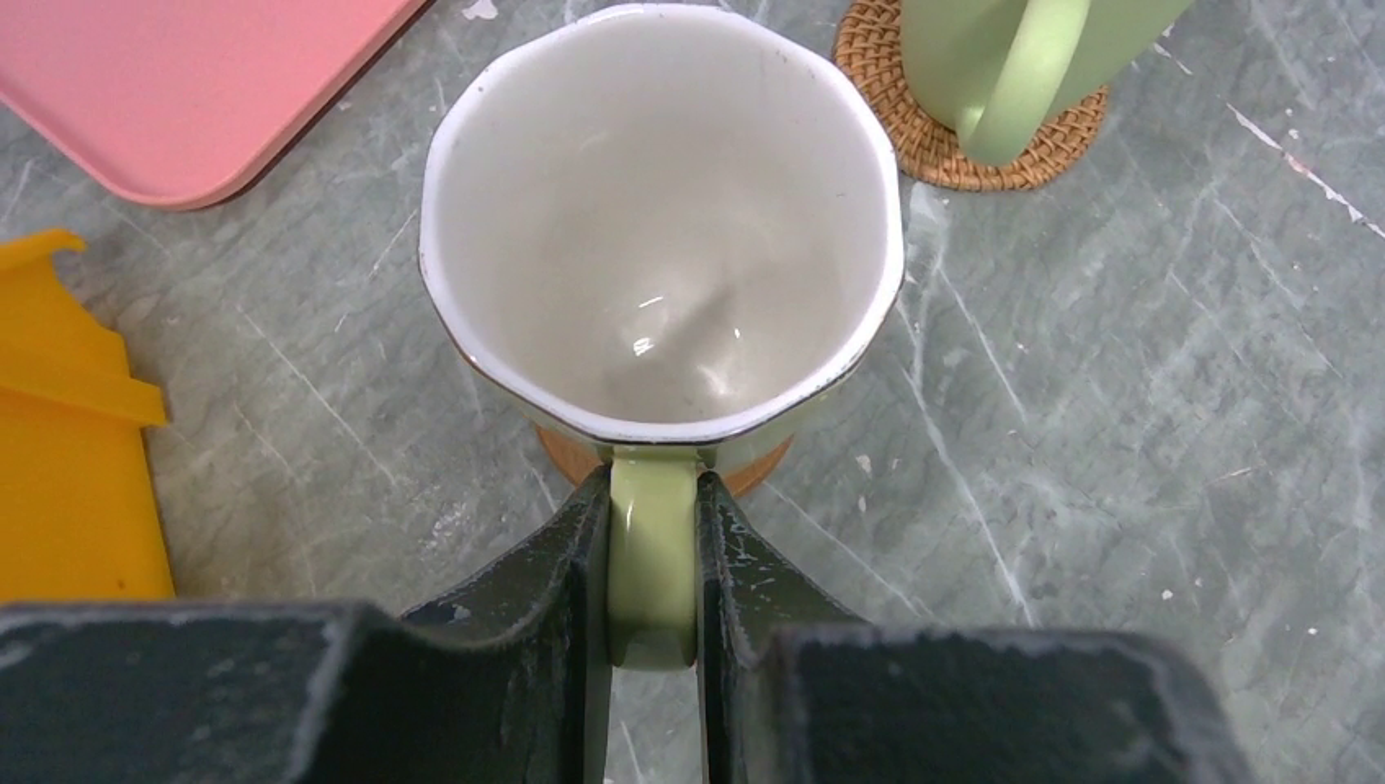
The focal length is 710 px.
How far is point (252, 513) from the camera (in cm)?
22.9
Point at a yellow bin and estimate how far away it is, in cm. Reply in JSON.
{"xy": [79, 515], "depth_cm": 19.3}
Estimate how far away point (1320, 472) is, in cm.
22.7
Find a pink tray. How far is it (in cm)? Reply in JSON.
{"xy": [170, 89], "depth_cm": 25.9}
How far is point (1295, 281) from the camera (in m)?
0.241
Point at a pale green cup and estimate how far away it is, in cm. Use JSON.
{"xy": [660, 237], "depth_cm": 16.8}
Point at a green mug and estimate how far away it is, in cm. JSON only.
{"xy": [969, 61], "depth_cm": 20.4}
